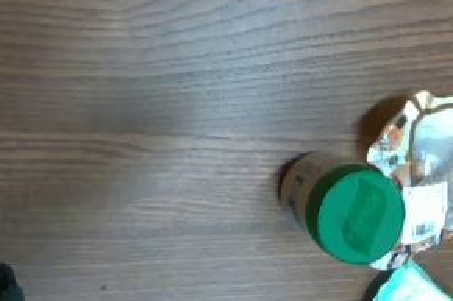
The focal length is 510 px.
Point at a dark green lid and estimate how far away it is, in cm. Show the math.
Location: (356, 214)
Edge pixels: (312, 192), (399, 235)
Size in pixels = √((399 − 312)² + (235 − 192)²) = 97 px
True size ≈ 6.7 cm
Distance from the camera = focal length × true size ÷ size in pixels = 510 × 6.7 ÷ 97 = 35.2 cm
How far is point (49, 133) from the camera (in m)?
0.356
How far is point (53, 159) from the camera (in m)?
0.358
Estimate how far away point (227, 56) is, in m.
0.389
